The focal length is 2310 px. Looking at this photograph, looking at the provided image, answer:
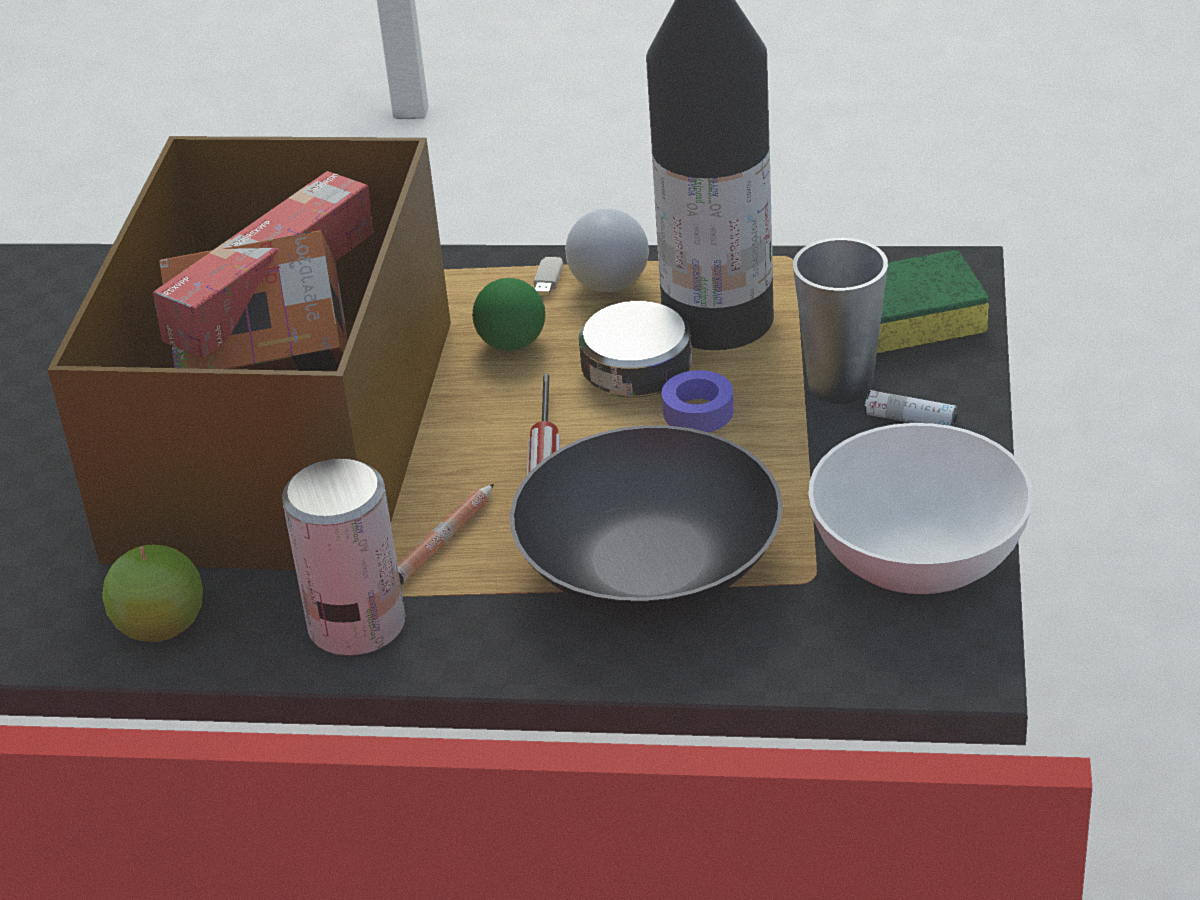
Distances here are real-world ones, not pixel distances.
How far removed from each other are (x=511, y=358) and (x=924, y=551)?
38.7cm

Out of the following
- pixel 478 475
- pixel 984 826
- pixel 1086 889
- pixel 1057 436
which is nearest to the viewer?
pixel 984 826

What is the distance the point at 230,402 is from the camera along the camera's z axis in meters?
1.524

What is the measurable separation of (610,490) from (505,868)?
0.487 metres

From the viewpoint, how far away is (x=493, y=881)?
46.95 inches

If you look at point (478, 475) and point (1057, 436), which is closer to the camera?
point (478, 475)

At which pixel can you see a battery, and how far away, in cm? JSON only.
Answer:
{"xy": [909, 409], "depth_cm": 168.4}

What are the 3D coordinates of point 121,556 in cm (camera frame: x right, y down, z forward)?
(-32.1, 7.1, 155.0)

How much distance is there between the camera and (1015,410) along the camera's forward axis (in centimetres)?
267.6

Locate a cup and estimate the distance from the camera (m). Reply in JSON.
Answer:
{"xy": [840, 315], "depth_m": 1.661}

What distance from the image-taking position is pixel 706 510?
1617 millimetres

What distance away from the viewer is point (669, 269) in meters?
1.757

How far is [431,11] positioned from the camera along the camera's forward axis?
3.556 meters

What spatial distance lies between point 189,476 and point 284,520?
71 millimetres

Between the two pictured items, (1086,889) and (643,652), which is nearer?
(643,652)

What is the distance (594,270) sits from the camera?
5.957 ft

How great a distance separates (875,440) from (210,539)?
0.466 meters

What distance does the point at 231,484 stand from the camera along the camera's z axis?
1.569 m

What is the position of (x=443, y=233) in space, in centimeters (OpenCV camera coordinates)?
(-20.7, -28.7, 305.6)
